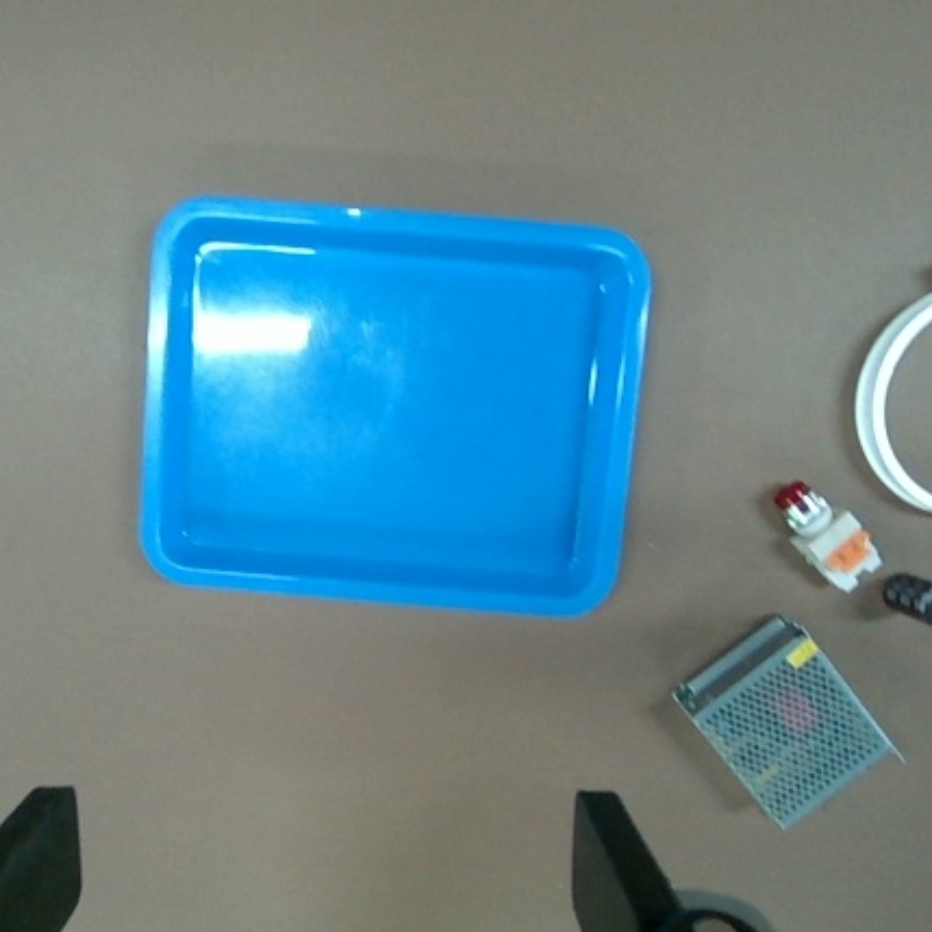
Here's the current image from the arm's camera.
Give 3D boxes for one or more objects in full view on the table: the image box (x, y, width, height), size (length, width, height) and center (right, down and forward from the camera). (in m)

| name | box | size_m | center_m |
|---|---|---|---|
| metal power supply | [673, 617, 229, 211] | [0.126, 0.100, 0.042] | [0.227, 0.184, 0.625] |
| blue plastic tray | [139, 200, 511, 415] | [0.331, 0.262, 0.032] | [-0.052, -0.037, 0.589] |

